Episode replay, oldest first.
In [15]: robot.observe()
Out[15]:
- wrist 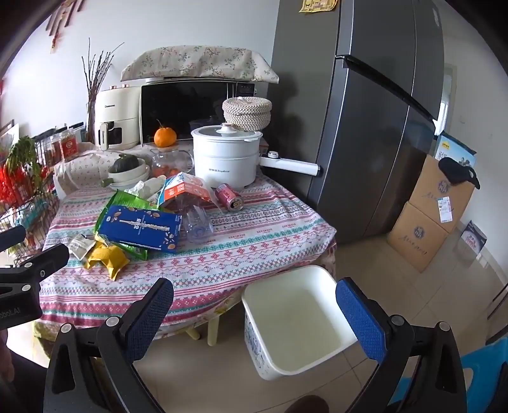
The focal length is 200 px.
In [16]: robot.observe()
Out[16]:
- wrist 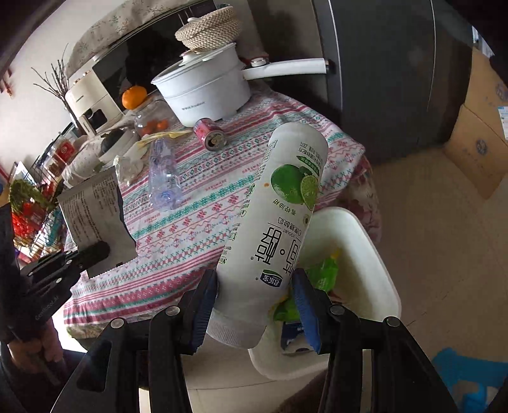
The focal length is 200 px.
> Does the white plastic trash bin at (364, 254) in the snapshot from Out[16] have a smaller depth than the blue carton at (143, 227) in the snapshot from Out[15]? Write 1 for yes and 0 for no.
1
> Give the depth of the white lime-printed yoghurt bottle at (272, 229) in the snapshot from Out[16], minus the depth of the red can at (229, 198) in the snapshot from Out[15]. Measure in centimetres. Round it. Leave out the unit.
-39
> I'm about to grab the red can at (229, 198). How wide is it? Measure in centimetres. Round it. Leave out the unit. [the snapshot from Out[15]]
5
